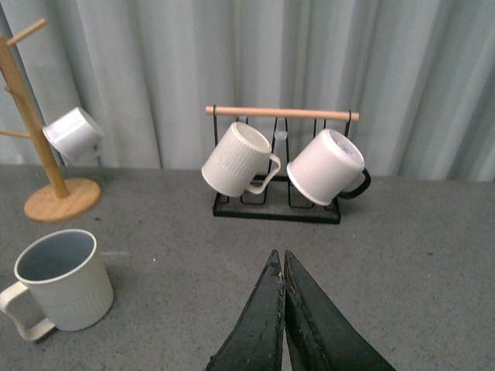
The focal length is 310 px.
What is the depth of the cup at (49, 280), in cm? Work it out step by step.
Actual size ≈ 10.9 cm
Edge pixels: (36, 240), (66, 330)
Apparent size = √((66 - 36)² + (330 - 240)²) = 95 px
Depth = focal length · actual size / apparent size = 310 · 10.9 / 95 = 35.6 cm
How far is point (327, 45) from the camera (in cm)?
55.8
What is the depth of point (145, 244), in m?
0.487
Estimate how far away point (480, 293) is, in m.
0.408
